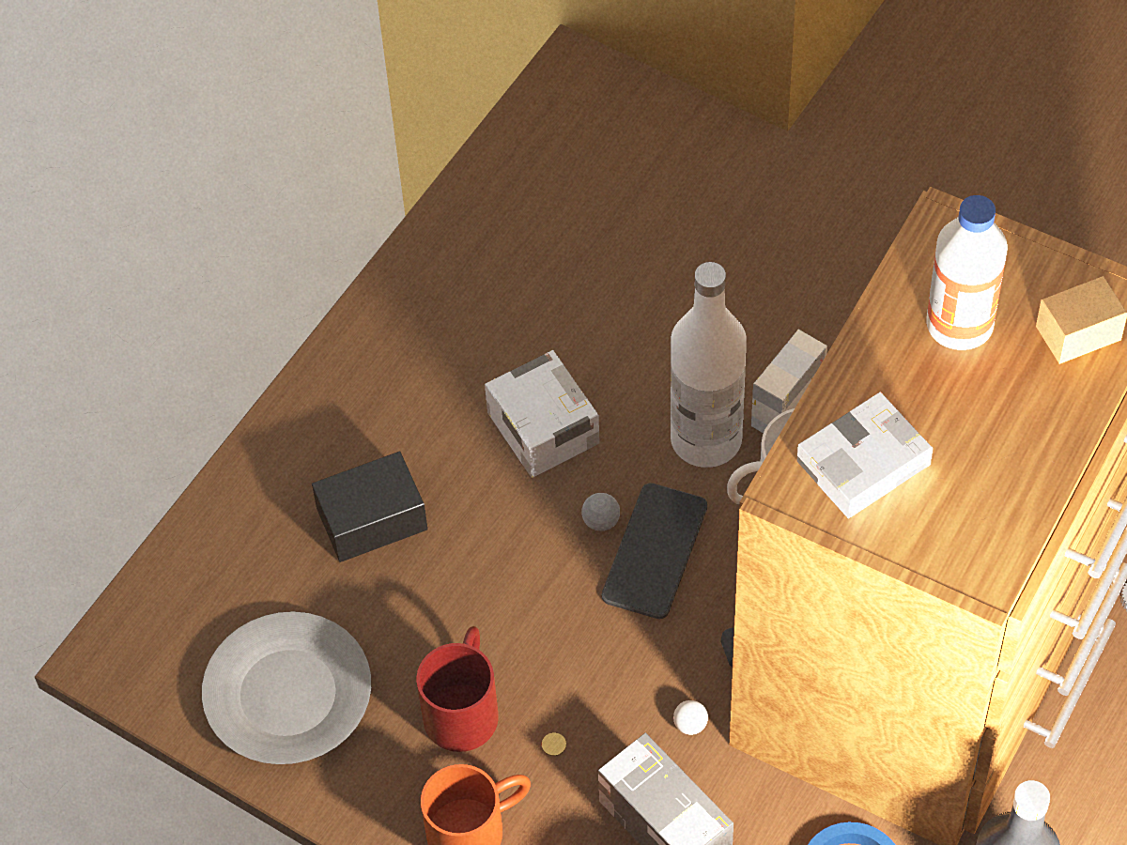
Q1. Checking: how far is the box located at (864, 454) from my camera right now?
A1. 2.46 m

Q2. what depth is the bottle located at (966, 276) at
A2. 2.45 m

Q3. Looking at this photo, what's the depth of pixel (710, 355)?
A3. 2.87 m

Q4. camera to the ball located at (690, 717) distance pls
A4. 2.85 m

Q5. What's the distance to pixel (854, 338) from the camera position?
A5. 2.56 m

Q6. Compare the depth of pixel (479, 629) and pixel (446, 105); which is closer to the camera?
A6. pixel (479, 629)

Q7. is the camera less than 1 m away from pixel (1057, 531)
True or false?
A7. false

